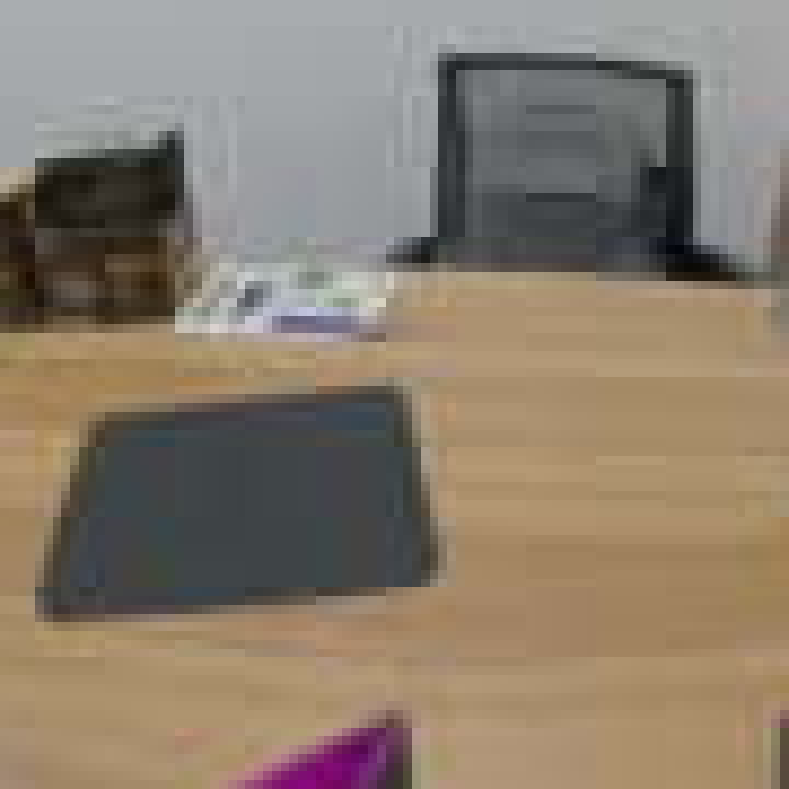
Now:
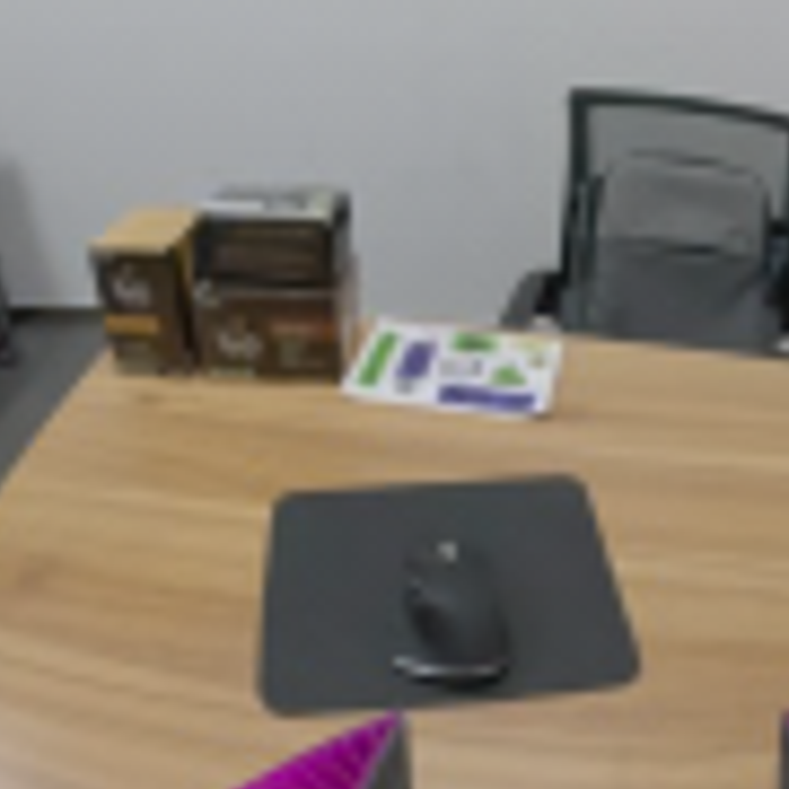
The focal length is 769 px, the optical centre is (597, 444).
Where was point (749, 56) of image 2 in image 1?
[637, 28]
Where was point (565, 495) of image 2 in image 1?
[382, 403]
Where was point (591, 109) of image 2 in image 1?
[461, 73]
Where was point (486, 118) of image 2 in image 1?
[377, 109]
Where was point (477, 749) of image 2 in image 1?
[242, 654]
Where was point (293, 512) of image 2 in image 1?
[105, 433]
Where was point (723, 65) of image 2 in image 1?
[611, 38]
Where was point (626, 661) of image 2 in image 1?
[425, 559]
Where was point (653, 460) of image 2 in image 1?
[486, 369]
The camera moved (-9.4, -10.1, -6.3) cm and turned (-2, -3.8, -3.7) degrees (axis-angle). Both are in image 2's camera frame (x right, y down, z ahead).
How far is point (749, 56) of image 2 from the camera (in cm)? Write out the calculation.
Same point in image 1: (637, 28)
Lens distortion: too large to triangulate
Estimated depth ≈ 160.0 cm
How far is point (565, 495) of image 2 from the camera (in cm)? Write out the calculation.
Same point in image 1: (382, 403)
Lens distortion: small
Without the rotation = (382, 403) rotated by (2, 3.8, 3.7) degrees = (439, 365)
Shift in y = 365 − 495 = -130 px
Pixels from centre = 365 − 444 = -79 px
Depth = (focal length × move down − pixels from centre × move ahead) / shift = (769 × (-10.1) − (-79) × (-6.3)) / (-130) = (-7766.9 − 497.7) / (-130) = -8264.6 / (-130) = 63.6 cm
